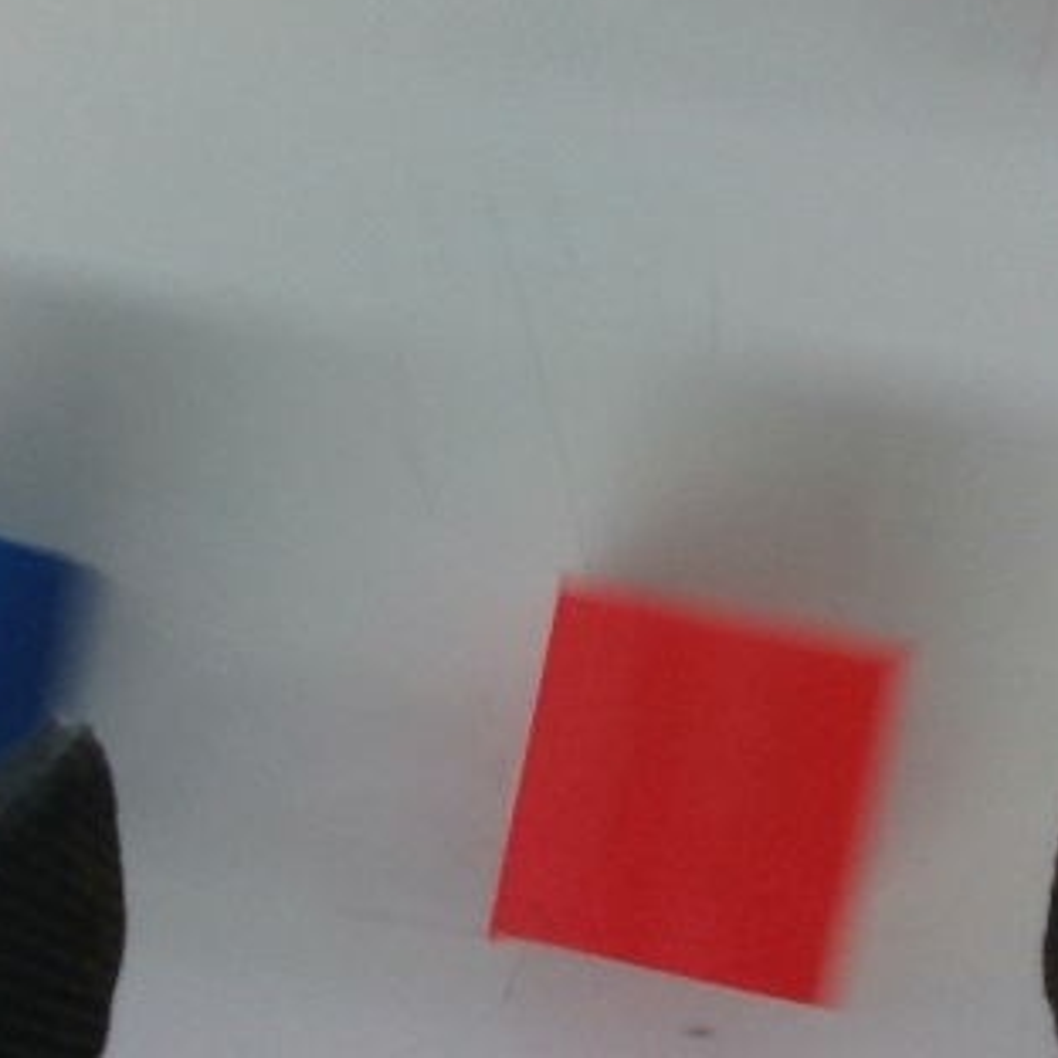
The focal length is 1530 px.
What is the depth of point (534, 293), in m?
0.252
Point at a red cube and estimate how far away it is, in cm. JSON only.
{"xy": [707, 768], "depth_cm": 20.7}
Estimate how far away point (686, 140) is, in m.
0.254
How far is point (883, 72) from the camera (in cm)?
25.4
